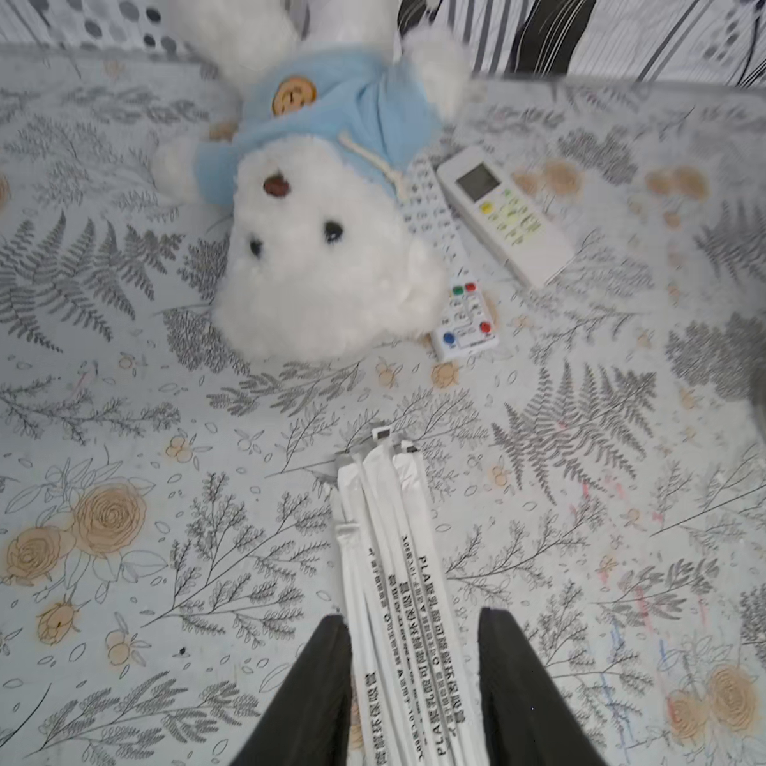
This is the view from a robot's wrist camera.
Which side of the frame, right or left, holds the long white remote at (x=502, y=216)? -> right
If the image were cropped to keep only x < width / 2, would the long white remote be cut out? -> yes
